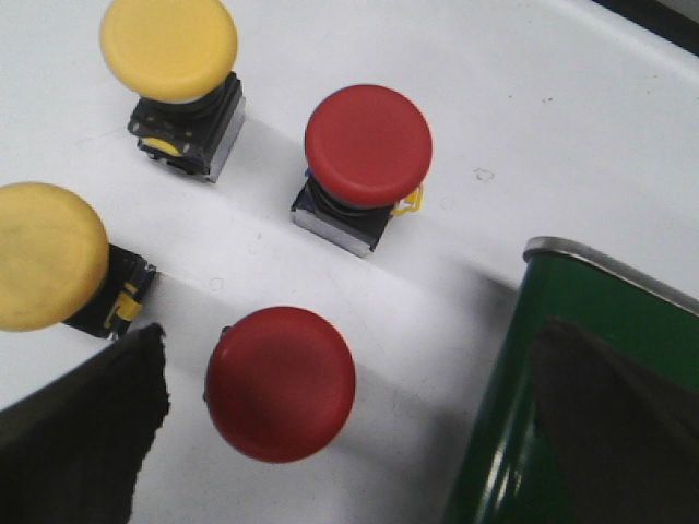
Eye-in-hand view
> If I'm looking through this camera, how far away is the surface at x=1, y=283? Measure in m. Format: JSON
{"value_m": 0.132}
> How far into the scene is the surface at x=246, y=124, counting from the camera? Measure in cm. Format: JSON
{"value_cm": 23.2}
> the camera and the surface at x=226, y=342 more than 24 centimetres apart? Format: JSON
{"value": false}
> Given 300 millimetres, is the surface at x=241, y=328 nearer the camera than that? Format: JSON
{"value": true}
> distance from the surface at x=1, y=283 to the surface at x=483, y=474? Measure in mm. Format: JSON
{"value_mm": 134}
